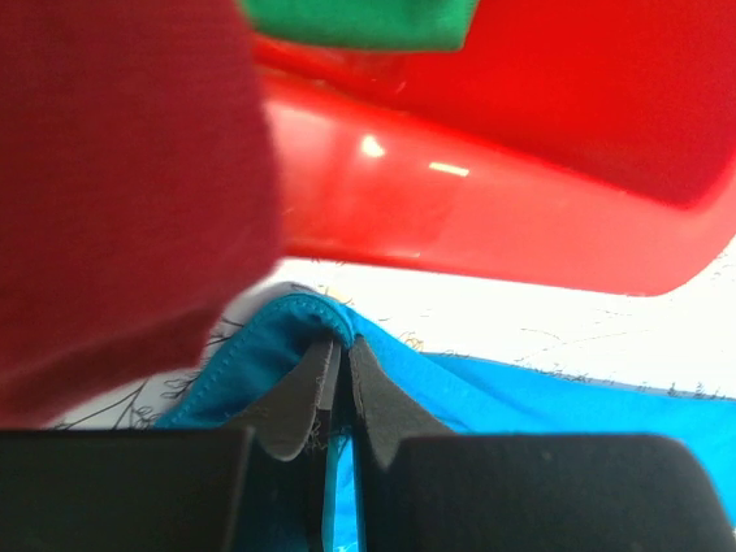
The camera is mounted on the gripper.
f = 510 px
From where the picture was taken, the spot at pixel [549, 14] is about 9.6cm away.
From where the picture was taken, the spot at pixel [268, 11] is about 7.9cm away.
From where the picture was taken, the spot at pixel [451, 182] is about 4.6cm away.
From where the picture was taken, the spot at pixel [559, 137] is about 9.2cm away.
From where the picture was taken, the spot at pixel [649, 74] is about 8.2cm away.
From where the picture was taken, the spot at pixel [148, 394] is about 12.7cm away.
